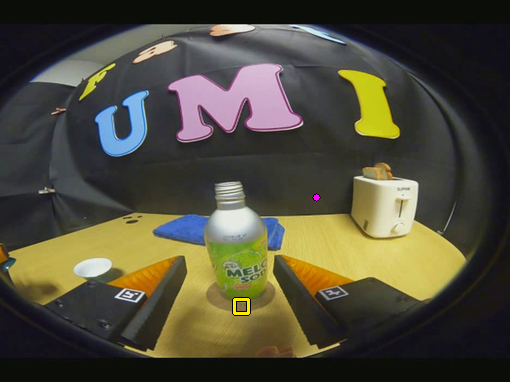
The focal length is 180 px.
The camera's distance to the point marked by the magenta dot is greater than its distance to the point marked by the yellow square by 382 mm.
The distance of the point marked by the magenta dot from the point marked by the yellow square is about 465 mm.
